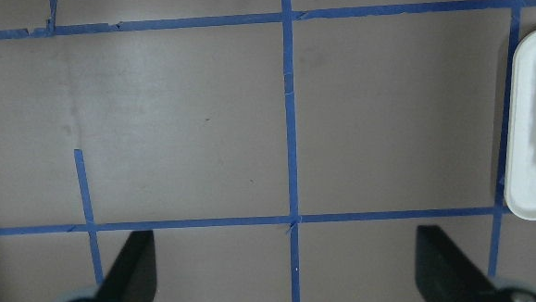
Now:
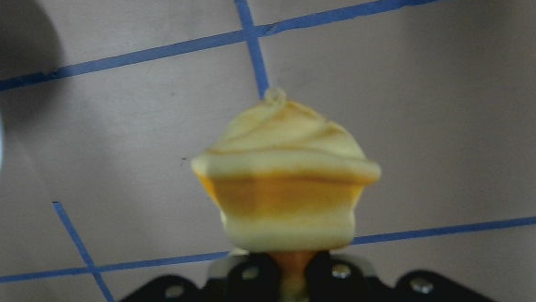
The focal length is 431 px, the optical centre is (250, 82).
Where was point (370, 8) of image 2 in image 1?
[379, 10]
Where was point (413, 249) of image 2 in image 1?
[386, 231]
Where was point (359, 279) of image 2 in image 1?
on the gripper
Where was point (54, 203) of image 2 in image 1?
[75, 150]
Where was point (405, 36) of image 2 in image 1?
[402, 36]
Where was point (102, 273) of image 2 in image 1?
[99, 233]
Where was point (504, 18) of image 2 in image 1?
[472, 32]
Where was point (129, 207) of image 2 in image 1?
[146, 163]
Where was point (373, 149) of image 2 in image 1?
[366, 130]
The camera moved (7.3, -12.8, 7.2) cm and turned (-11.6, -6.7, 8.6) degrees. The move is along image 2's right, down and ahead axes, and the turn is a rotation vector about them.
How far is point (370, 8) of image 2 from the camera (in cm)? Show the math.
In image 1: (379, 10)
Lens distortion: small
With the camera's turn undone = (379, 10) rotated by (11.6, 6.7, -8.6) degrees = (426, -115)
Parallax in y = -115 - 8 = -123 px
Pixels from centre = -115 - 82 = -197 px
Depth = (focal length × move down - pixels from centre × move ahead) / parallax = (431 × (-12.8) - (-197) × 7.2) / (-123) = (-5516.8 - (-1418.4)) / (-123) = -4098.4 / (-123) = 33.3 cm
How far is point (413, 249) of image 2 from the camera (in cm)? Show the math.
In image 1: (386, 231)
Lens distortion: small
With the camera's turn undone = (386, 231) rotated by (11.6, 6.7, -8.6) degrees = (451, 118)
Parallax in y = 118 - 249 = -131 px
Pixels from centre = 118 - 82 = 36 px
Depth = (focal length × move down - pixels from centre × move ahead) / parallax = (431 × (-12.8) - 36 × 7.2) / (-131) = (-5516.8 - 259.2) / (-131) = -5776 / (-131) = 44.1 cm
